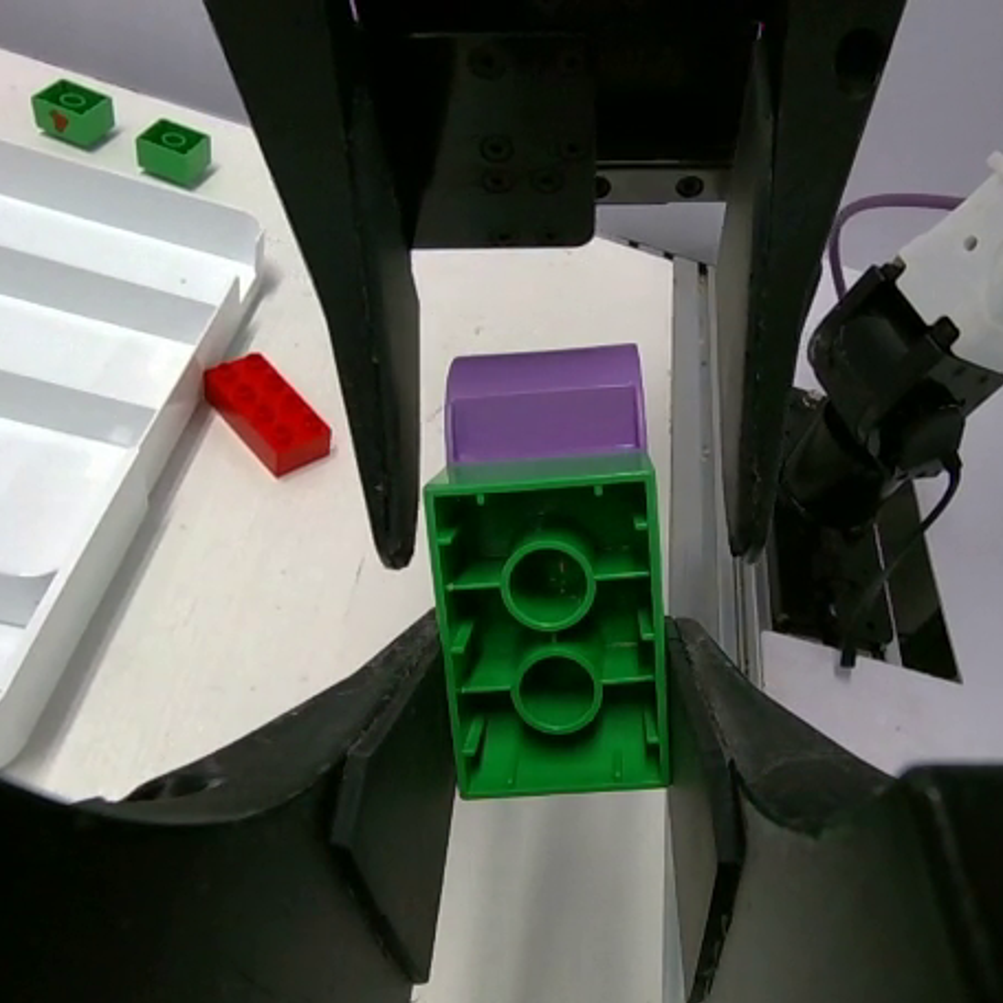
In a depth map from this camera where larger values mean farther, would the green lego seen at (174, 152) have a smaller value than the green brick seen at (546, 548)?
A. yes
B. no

B. no

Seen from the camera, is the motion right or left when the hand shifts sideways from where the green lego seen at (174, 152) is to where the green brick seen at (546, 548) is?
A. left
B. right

B. right

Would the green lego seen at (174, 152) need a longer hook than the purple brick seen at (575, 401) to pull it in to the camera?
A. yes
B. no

A. yes

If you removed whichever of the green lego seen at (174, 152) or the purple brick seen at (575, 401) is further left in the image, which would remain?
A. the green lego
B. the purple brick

B. the purple brick

